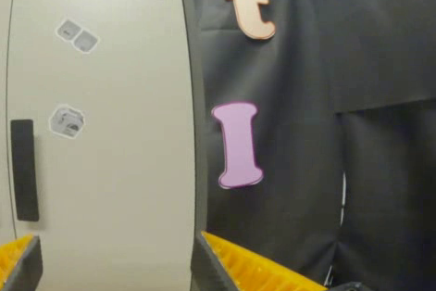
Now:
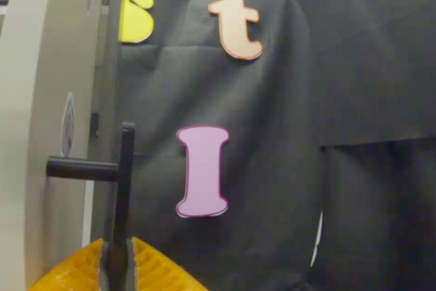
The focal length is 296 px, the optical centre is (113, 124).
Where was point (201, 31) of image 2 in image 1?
[219, 16]
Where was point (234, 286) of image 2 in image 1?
[275, 251]
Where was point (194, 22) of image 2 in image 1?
[212, 8]
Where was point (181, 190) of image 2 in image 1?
[221, 163]
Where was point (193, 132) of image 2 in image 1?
[225, 109]
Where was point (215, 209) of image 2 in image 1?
[252, 179]
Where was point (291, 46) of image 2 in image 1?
[299, 24]
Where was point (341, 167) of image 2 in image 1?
[356, 131]
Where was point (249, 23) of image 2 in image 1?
[261, 6]
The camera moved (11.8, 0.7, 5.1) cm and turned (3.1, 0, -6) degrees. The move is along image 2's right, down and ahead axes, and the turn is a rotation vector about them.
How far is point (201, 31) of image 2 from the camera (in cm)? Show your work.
Same point in image 1: (219, 16)
Lens distortion: too large to triangulate
Depth ≈ 85.3 cm
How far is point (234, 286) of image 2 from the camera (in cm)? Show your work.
Same point in image 1: (275, 251)
Lens distortion: too large to triangulate
Depth ≈ 73.2 cm
